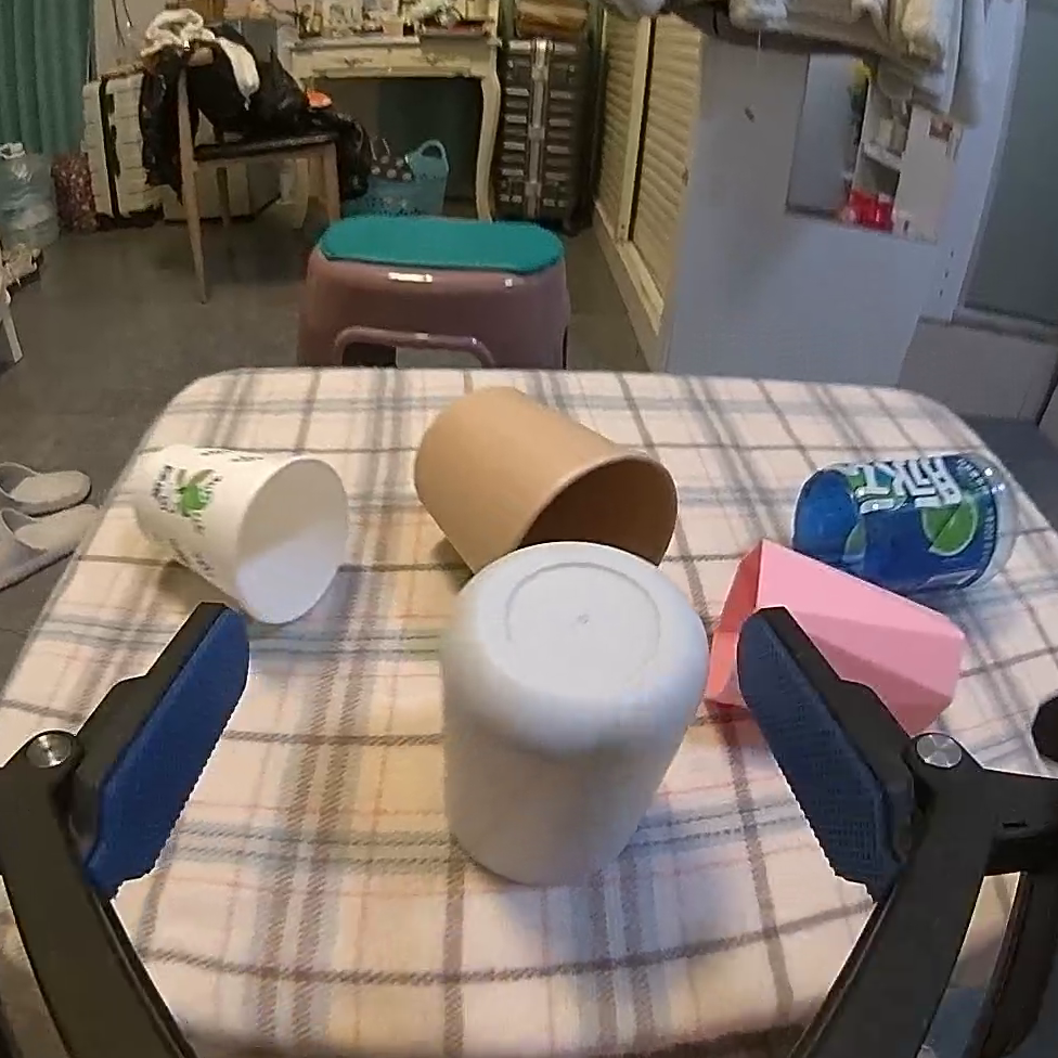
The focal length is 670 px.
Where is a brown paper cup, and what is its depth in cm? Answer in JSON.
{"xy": [543, 480], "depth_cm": 23.3}
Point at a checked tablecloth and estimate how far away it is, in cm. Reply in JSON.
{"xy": [320, 936], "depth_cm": 16.1}
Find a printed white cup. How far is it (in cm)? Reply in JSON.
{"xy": [244, 529], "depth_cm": 23.7}
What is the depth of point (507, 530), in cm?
23.4
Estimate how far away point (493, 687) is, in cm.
14.1
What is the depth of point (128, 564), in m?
0.289
